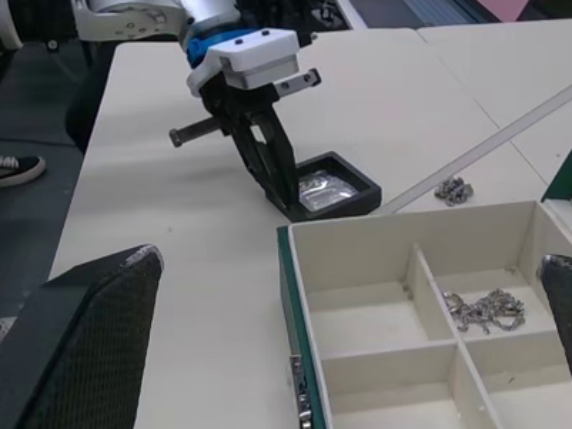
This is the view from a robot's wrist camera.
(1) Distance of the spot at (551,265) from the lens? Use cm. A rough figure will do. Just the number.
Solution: 10
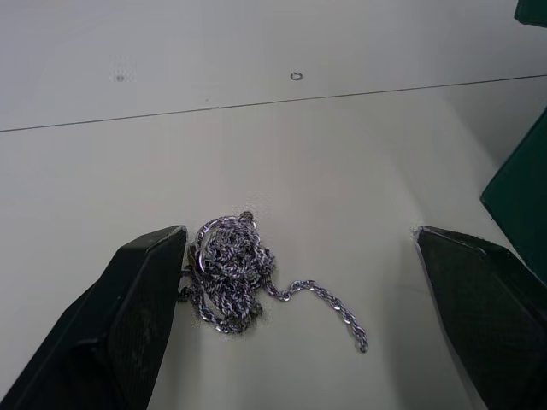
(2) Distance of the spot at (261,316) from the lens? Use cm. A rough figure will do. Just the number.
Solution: 9
